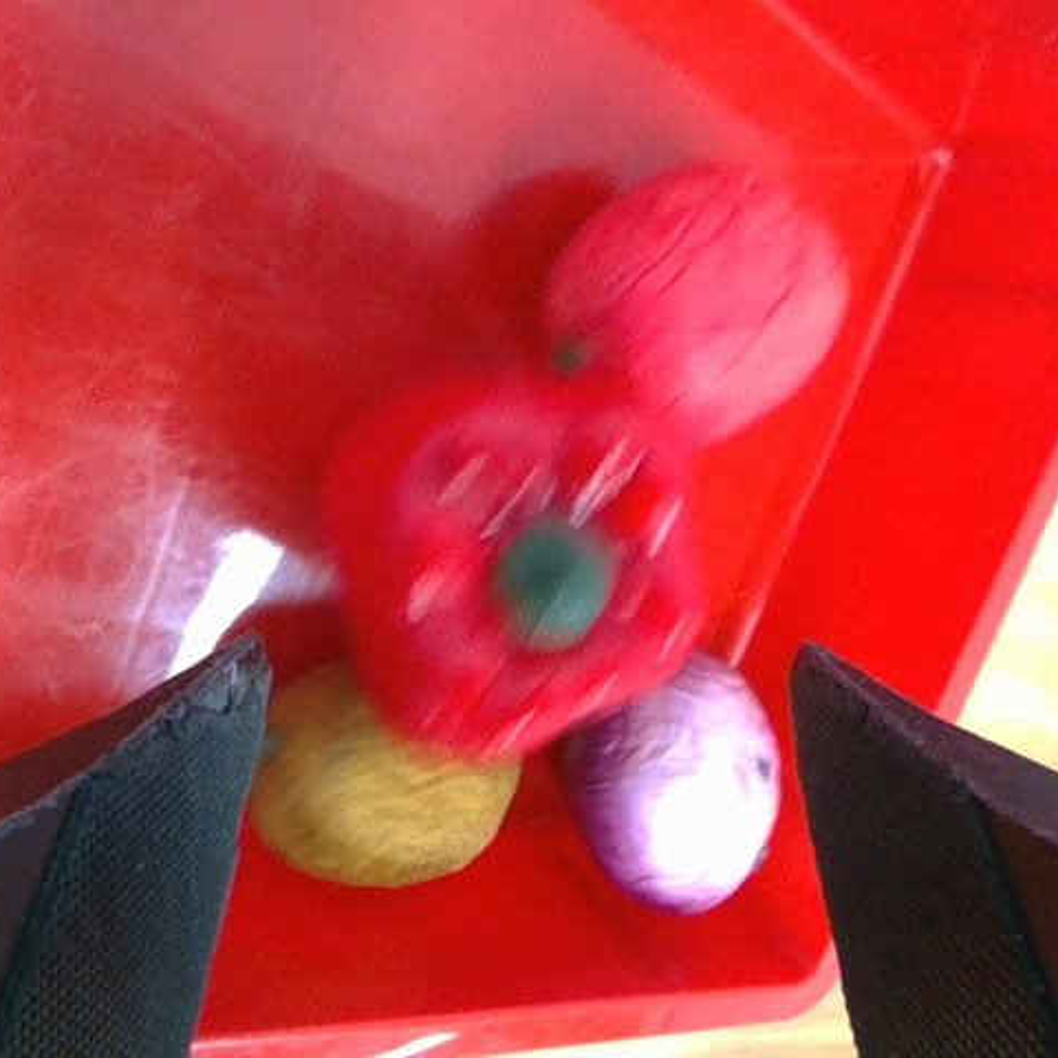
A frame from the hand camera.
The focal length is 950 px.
- With respect to the image's vertical axis, is the yellow fruit at pixel (x=380, y=814) displaced down or up from the red pepper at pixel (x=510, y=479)?
- Down.
- I'm curious, is the red pepper wider than 2 inches?
- Yes.
